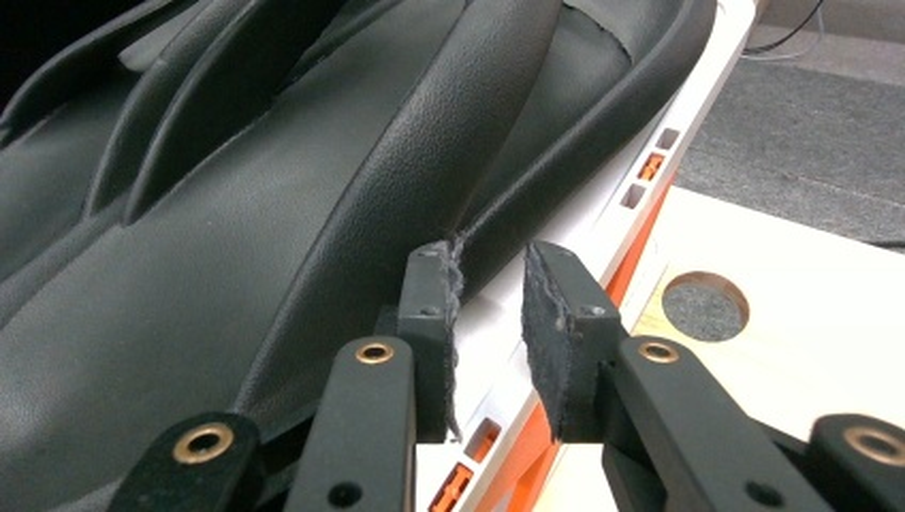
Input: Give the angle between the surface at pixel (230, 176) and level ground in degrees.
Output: about 8 deg
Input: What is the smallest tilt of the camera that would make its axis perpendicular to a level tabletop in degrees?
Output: about 36 deg
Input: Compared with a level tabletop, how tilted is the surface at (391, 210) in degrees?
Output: about 58 deg
